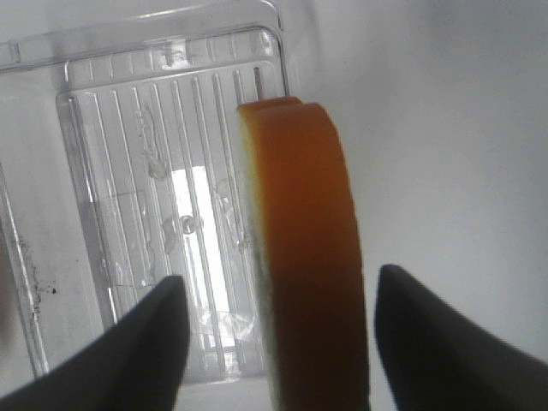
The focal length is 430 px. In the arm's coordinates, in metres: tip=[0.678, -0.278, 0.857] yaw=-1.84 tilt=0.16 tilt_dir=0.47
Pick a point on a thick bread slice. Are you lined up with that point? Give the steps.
Thick bread slice: pixel (308, 258)
Going straight down, the gripper lands at: (292, 197)
Error right in the picture ≈ 0.009 m
Error up in the picture ≈ 0.025 m (measured in the arm's xy plane; from this camera angle, the point appears below the landing spot)
Picture right, in the arm's axes = (cos(yaw), sin(yaw)) = (cos(-1.84), sin(-1.84)) = (-0.266, -0.964)
Picture up, in the arm's axes = (-sin(yaw), cos(yaw)) = (0.964, -0.266)
Move = error right × picture right + error up × picture up = 0.009 × (-0.266, -0.964) + 0.025 × (0.964, -0.266) = (0.022, -0.015) m
New position = tip + move = (0.678, -0.278) + (0.022, -0.015) = (0.700, -0.293) m
Distance to move = √(0.022² + (-0.015)²) = 0.027 m
Lined up (within 0.02 m)? 0.027 ≥ 0.02, so no
